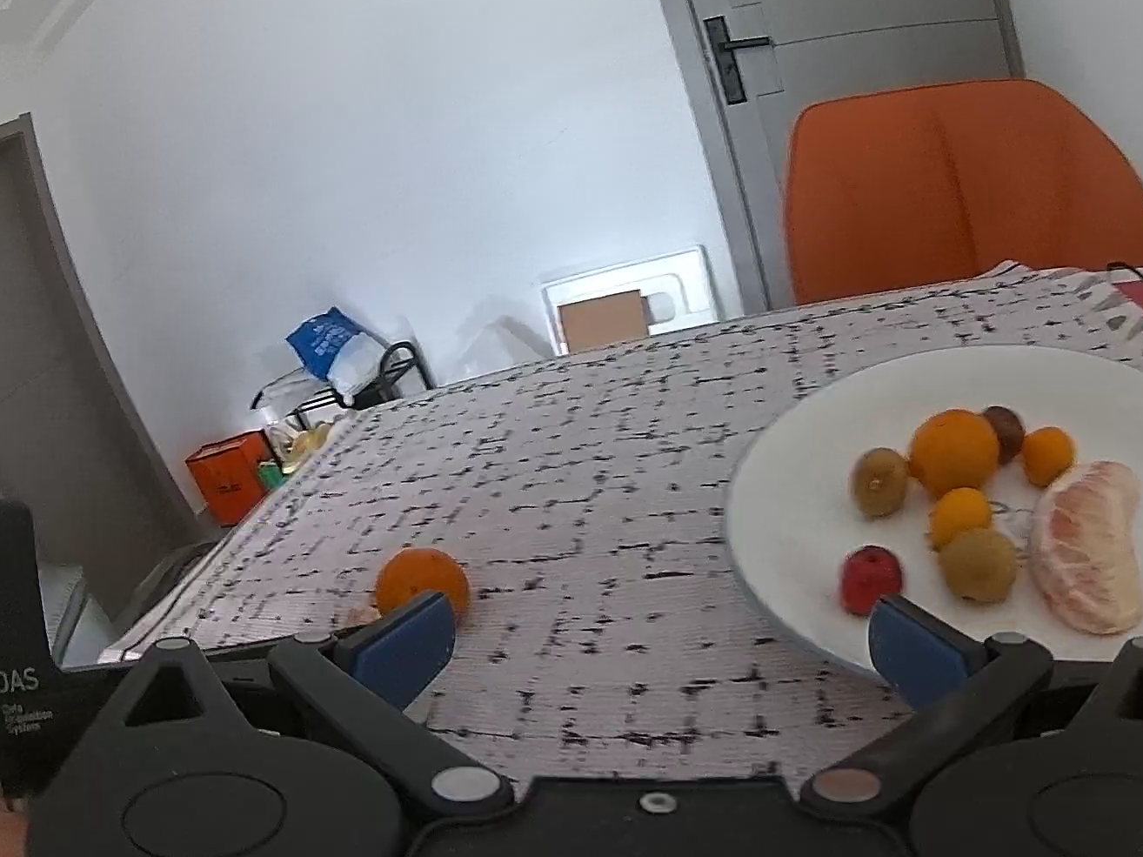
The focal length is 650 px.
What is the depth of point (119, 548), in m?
1.958
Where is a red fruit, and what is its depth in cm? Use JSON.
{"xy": [869, 573], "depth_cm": 21.2}
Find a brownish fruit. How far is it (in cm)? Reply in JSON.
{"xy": [879, 475], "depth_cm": 25.3}
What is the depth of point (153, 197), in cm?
176.3
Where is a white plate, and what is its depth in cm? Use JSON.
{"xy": [792, 518], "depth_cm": 25.2}
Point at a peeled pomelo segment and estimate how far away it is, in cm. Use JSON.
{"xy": [1082, 561], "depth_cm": 18.2}
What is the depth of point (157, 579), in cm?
206.1
